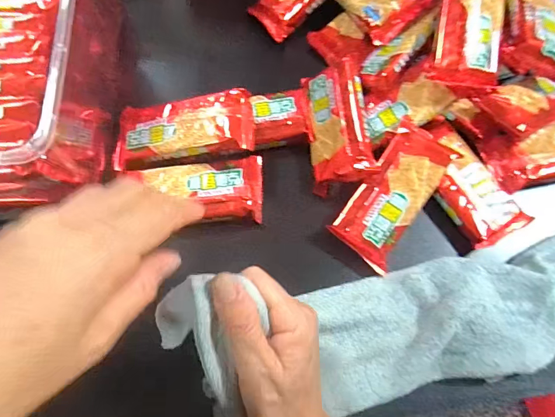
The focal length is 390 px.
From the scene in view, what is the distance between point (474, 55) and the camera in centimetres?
33.4

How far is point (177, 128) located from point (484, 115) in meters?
0.274

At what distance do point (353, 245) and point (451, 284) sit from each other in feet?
0.258

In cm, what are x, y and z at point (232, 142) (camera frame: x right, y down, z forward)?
(-3.7, -5.3, 31.8)

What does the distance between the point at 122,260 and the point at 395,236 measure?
229mm

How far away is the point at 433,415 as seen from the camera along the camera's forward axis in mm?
960

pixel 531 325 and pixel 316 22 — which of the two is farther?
pixel 316 22

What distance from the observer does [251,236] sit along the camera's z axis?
0.331 meters

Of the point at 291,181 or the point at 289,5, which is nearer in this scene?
the point at 291,181

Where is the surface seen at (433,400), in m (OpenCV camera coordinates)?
(0.390, 0.485, 0.974)

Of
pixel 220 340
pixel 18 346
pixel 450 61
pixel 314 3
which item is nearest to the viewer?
pixel 18 346

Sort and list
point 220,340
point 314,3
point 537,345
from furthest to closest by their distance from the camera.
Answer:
point 314,3, point 537,345, point 220,340

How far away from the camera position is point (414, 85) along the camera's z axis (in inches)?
14.05

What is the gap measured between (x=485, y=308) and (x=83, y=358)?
0.268 metres

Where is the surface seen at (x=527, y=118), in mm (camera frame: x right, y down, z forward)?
(214, -76, 348)

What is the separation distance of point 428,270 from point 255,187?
15.7cm

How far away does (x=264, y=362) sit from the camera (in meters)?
0.218

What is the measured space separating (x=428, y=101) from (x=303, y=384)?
261 mm

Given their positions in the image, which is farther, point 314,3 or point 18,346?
point 314,3

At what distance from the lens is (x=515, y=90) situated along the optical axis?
0.359 meters

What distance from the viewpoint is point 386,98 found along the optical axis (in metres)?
0.357

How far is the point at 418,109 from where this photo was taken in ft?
1.143

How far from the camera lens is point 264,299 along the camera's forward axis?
0.233 metres
